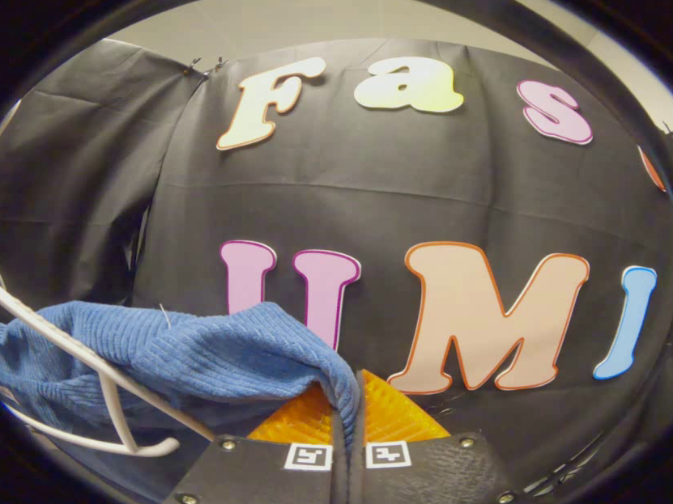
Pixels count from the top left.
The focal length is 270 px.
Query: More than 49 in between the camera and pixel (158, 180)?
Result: No.
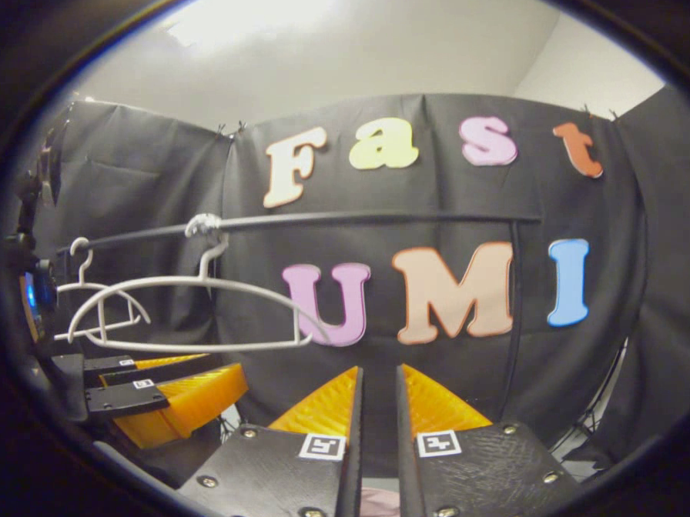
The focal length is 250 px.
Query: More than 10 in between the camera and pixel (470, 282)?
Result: Yes.
